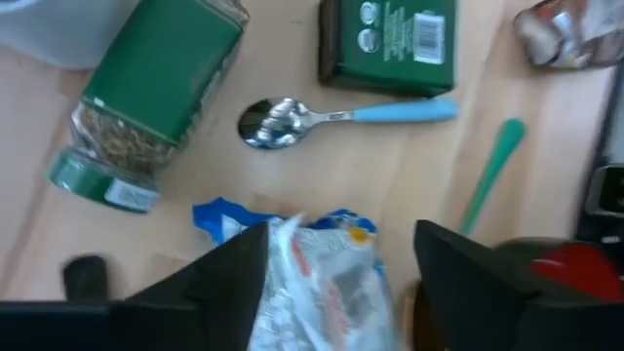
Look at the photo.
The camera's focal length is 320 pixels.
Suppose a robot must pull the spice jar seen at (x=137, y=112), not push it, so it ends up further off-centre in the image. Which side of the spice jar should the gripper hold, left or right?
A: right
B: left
B
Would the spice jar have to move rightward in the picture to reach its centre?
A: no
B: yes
B
